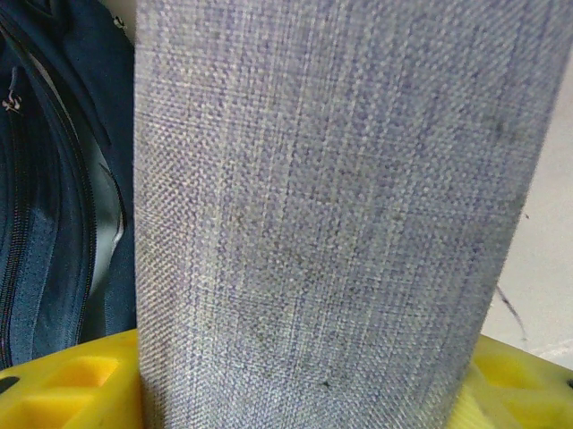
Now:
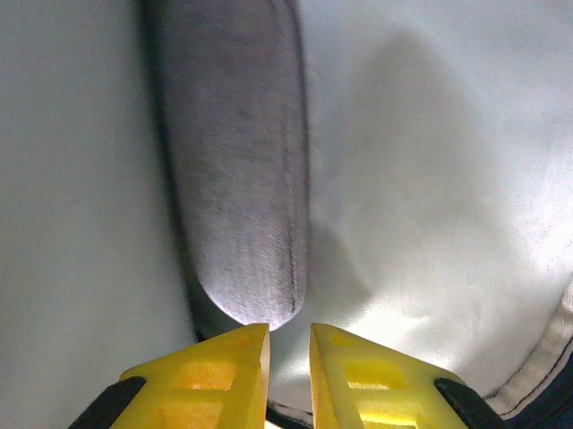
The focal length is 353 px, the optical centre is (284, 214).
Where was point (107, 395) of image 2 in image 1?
on the gripper
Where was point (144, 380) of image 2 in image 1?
on the gripper
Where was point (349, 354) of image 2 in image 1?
on the gripper
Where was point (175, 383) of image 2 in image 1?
on the gripper
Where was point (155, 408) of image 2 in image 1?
on the gripper
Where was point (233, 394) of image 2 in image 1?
on the gripper
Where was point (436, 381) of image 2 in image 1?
on the gripper
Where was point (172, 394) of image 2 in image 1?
on the gripper
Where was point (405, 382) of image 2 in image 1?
on the gripper
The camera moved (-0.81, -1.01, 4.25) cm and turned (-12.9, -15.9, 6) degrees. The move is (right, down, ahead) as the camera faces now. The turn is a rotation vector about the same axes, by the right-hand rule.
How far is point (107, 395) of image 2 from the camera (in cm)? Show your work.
Match in image 1: it moves with the camera, so can't triangulate
Depth by eye ≈ 5.9 cm
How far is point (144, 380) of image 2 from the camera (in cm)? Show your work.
Match in image 1: it moves with the camera, so can't triangulate
Depth by eye ≈ 6.3 cm
